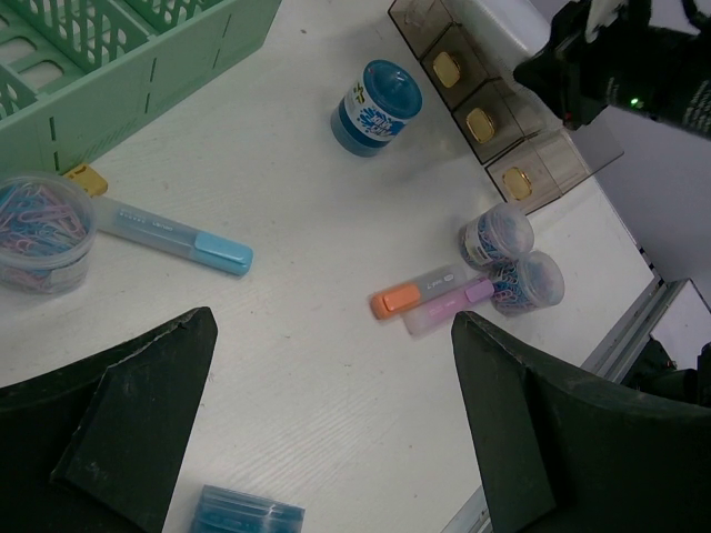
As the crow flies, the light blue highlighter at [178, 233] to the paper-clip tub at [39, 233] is 8.7 cm.
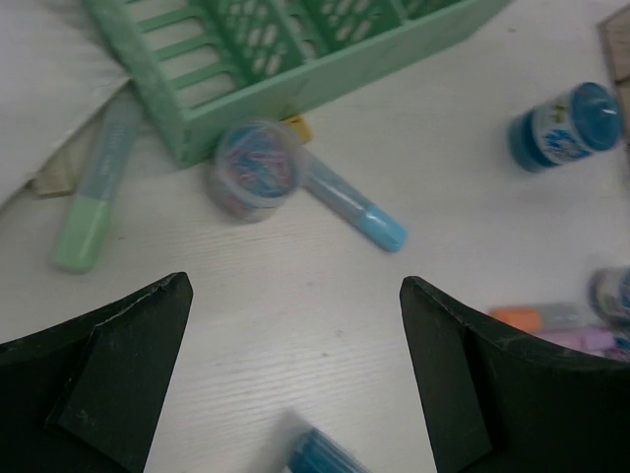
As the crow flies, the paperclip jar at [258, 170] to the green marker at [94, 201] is 10.6 cm.
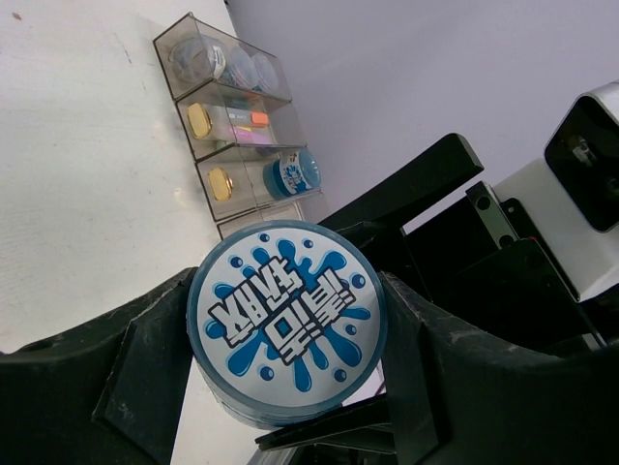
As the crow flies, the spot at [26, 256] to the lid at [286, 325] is 25.7 cm.
